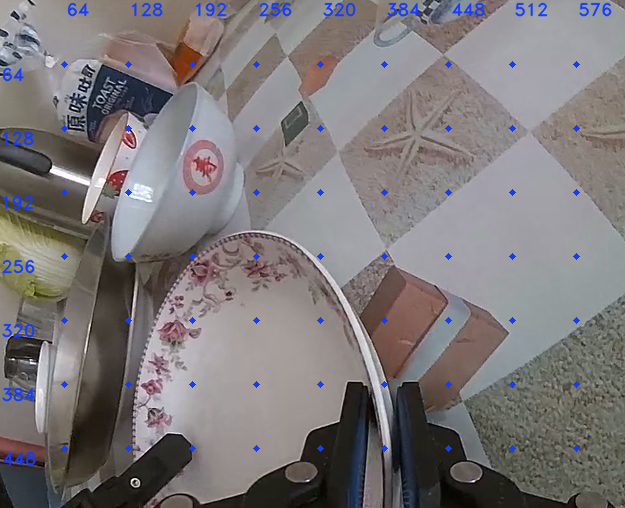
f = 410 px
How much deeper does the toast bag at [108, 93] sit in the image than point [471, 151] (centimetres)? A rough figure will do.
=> 27
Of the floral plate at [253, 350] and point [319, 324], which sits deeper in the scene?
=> floral plate at [253, 350]
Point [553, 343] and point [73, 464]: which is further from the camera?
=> point [73, 464]
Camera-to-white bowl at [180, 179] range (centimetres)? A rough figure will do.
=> 19
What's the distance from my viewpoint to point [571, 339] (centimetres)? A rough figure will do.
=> 9
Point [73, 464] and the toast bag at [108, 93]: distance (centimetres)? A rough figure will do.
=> 38
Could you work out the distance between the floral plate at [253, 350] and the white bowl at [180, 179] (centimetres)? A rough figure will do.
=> 9
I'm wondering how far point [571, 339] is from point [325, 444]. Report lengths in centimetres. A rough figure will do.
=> 7
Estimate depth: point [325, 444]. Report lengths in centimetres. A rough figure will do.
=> 9
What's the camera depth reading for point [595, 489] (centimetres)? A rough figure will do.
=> 7
